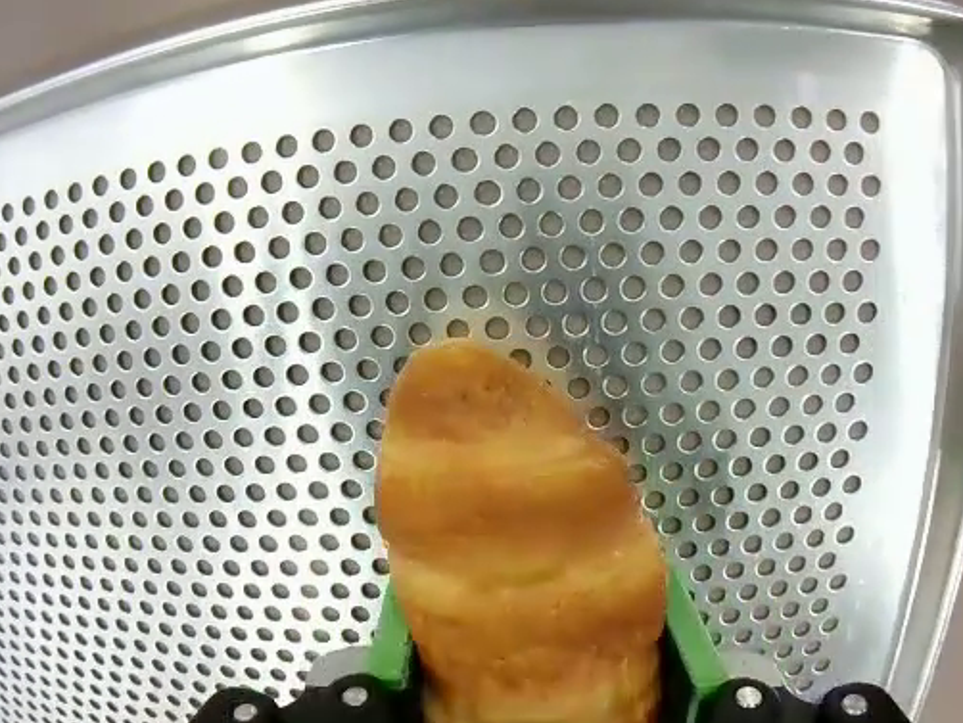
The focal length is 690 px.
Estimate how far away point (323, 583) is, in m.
0.163
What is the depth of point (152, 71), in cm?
12.1
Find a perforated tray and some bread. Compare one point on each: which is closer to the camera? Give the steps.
Perforated tray: at (712, 194), depth ≈ 13.3 cm
Bread: at (528, 578), depth ≈ 10.8 cm
Compare the depths: 10.8 < 13.3
Closer: bread
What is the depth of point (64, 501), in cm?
15.8
